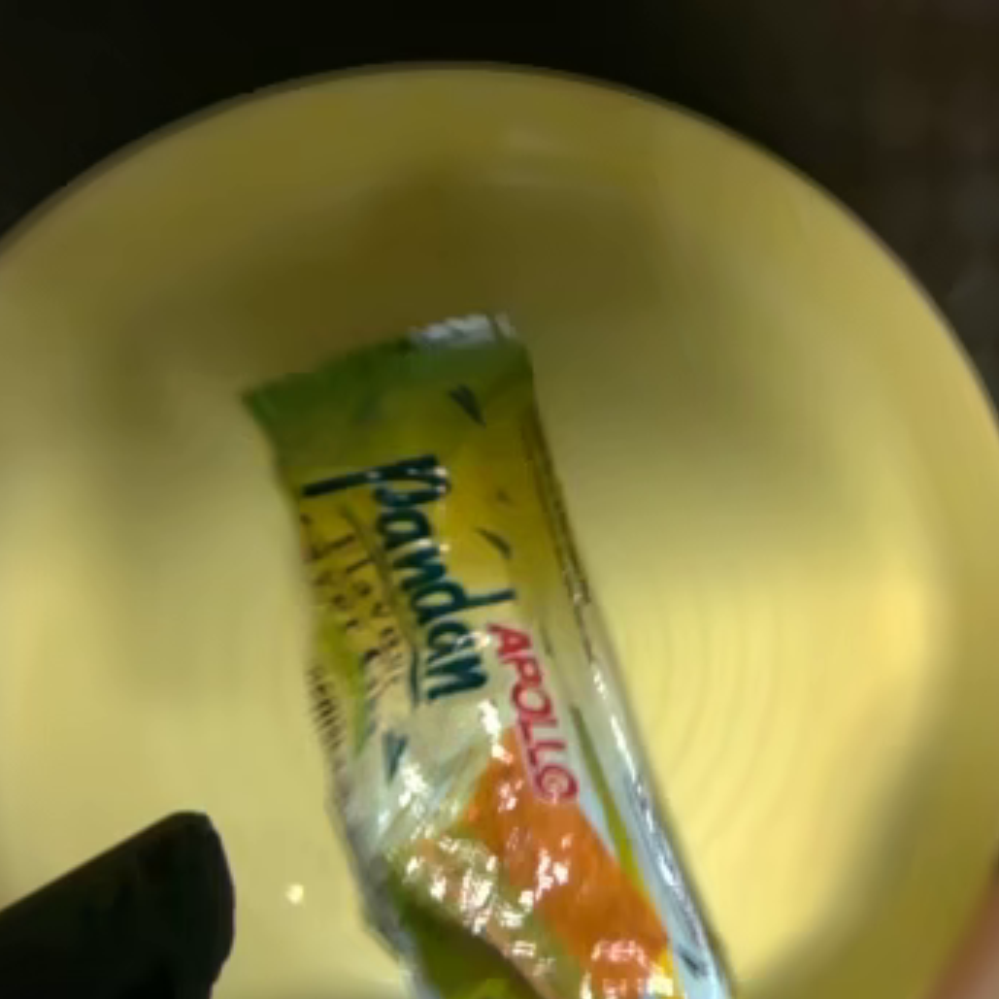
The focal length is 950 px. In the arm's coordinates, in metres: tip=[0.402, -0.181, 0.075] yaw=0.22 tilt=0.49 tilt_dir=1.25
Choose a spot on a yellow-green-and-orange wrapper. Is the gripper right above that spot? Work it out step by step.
Yellow-green-and-orange wrapper: pixel (458, 700)
Spot straight below the gripper: (524, 715)
Gap right in the image ≈ -0.011 m
Gap up in the image ≈ 0.004 m
Image right, in the arm's axes = (cos(yaw), sin(yaw)) = (cos(0.22), sin(0.22)) = (0.976, 0.218)
Image up, in the arm's axes = (-sin(yaw), cos(yaw)) = (-0.218, 0.976)
Move = gap right × image right + gap up × image up = -0.011 × (0.976, 0.218) + 0.004 × (-0.218, 0.976) = (-0.012, 0.002) m
New position = tip + move = (0.402, -0.181) + (-0.012, 0.002) = (0.390, -0.179) m
Distance to move = √((-0.012)² + 0.002²) = 0.012 m
Lined up (within 0.02 m)? 0.012 < 0.02, so yes
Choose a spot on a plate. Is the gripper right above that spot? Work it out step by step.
Plate: pixel (828, 554)
Spot straight below the gripper: (524, 715)
Gap right in the image ≈ 0.056 m
Gap up in the image ≈ 0.026 m
Image right, in the arm's axes = (cos(yaw), sin(yaw)) = (cos(0.22), sin(0.22)) = (0.976, 0.218)
Image up, in the arm's axes = (-sin(yaw), cos(yaw)) = (-0.218, 0.976)
Move = gap right × image right + gap up × image up = 0.056 × (0.976, 0.218) + 0.026 × (-0.218, 0.976) = (0.049, 0.038) m
New position = tip + move = (0.402, -0.181) + (0.049, 0.038) = (0.451, -0.143) m
Distance to move = √(0.049² + 0.038²) = 0.062 m
Lined up (within 0.02 m)? 0.062 ≥ 0.02, so no
